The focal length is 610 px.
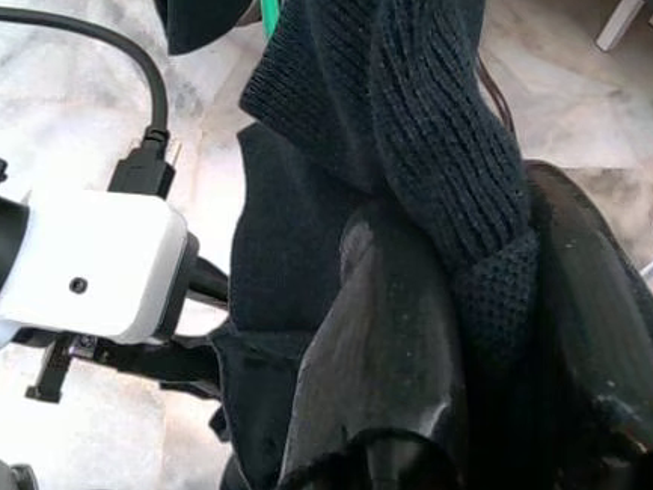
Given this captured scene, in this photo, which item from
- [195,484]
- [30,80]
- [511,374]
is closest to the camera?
[511,374]

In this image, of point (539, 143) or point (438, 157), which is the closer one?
point (438, 157)

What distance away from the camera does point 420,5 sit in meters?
0.065

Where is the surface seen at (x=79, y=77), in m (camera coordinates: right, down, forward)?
(-0.477, -0.325, 1.233)

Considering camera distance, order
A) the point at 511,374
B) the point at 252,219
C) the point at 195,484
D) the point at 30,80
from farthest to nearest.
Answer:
the point at 30,80, the point at 195,484, the point at 252,219, the point at 511,374

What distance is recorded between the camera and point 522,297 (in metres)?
0.061

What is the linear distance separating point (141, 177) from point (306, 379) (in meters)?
0.240

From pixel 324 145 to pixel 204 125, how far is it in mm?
1133

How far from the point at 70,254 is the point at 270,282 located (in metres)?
0.134

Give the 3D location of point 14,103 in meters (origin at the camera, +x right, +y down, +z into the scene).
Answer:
(-0.576, -0.263, 1.188)

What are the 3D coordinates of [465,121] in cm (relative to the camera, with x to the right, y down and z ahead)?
(1.5, -1.3, 6.5)

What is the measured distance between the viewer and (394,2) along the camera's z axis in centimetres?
6.5

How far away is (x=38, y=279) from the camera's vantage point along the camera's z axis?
0.802 ft

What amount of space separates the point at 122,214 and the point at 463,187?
202 mm

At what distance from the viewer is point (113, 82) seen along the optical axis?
1233 millimetres

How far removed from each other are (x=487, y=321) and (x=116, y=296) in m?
0.197

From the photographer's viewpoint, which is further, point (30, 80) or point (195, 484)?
point (30, 80)

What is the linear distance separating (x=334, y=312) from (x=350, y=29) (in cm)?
3.3

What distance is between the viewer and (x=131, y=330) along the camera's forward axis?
232mm

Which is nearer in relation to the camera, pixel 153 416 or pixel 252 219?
pixel 252 219

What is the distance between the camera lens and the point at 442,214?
0.215ft

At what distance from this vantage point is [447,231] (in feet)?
0.215

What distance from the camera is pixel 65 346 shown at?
0.258m
